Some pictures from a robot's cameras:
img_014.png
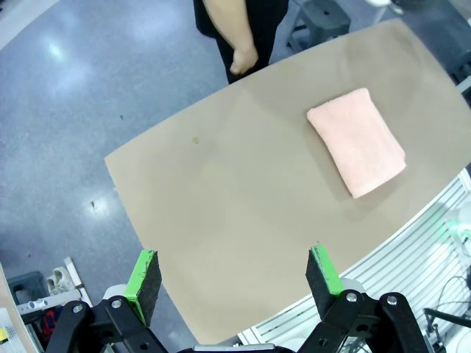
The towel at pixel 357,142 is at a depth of 63 cm.
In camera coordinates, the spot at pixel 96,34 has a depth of 190 cm.
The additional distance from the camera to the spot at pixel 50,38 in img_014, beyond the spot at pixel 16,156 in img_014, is 26 cm.
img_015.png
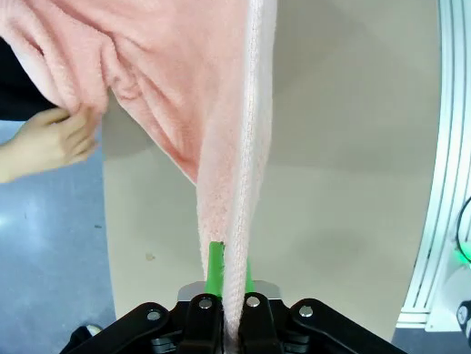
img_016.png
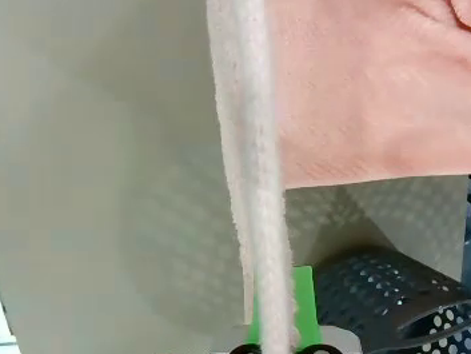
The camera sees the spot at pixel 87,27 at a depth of 47 cm.
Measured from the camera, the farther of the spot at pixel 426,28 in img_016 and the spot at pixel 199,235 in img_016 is the spot at pixel 199,235 in img_016.
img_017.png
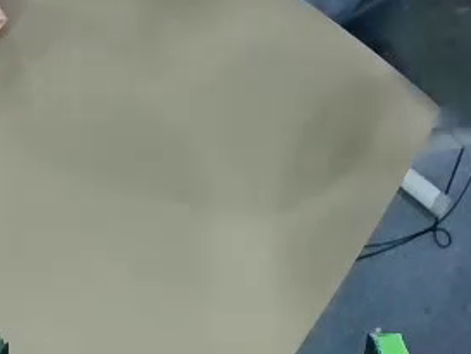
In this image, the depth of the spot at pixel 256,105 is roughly 68 cm.
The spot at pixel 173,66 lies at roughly 66 cm from the camera.
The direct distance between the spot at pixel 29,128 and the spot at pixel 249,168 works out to 23 cm.
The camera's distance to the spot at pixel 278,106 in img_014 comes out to 72 cm.
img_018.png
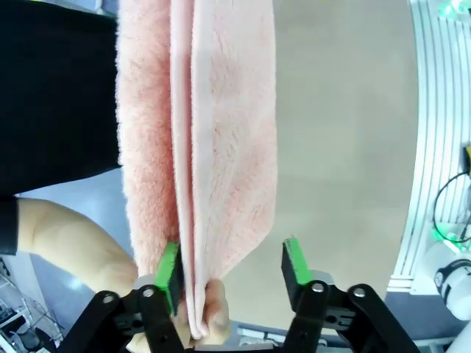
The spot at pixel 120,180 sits 181 cm from the camera.
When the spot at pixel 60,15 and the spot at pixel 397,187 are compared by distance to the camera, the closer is the spot at pixel 60,15.
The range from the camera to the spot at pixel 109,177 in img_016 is 51 cm.
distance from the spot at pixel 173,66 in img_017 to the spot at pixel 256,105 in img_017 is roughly 10 cm
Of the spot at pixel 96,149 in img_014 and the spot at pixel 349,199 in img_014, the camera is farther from the spot at pixel 96,149 in img_014.
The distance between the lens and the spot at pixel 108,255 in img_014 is 152 cm.
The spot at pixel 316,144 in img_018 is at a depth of 54 cm.
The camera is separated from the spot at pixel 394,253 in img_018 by 53 cm.
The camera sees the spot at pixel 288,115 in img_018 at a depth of 55 cm.
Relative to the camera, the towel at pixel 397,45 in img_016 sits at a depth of 46 cm.
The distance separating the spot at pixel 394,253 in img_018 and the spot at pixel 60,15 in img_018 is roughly 86 cm.
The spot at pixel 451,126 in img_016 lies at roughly 46 cm from the camera.
